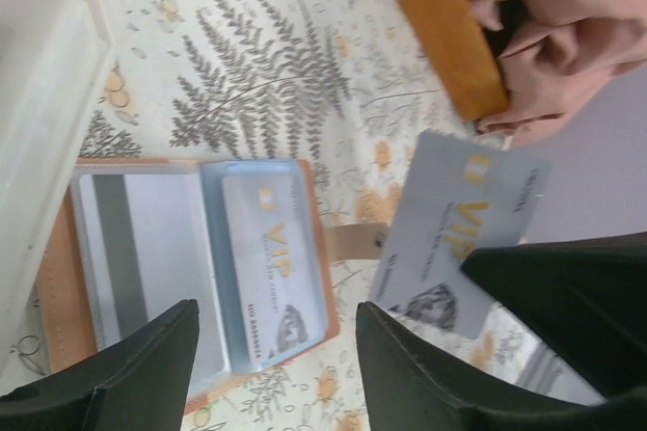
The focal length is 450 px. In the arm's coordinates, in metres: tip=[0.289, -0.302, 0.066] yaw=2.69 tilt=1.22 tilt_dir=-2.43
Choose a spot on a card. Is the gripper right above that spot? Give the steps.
Card: at (457, 247)
Spot straight below the gripper: (174, 314)
Error right in the picture ≈ 0.085 m
Error up in the picture ≈ 0.030 m
Picture right, in the arm's axes = (cos(yaw), sin(yaw)) = (cos(2.69), sin(2.69)) = (-0.900, 0.436)
Picture up, in the arm's axes = (-sin(yaw), cos(yaw)) = (-0.436, -0.900)
Move = error right × picture right + error up × picture up = 0.085 × (-0.900, 0.436) + 0.030 × (-0.436, -0.900) = (-0.090, 0.010) m
Target = tip + move = (0.289, -0.302) + (-0.090, 0.010) = (0.199, -0.292) m
Distance to move = √((-0.090)² + 0.010²) = 0.091 m
Lined up (within 0.02 m)? 0.091 ≥ 0.02, so no
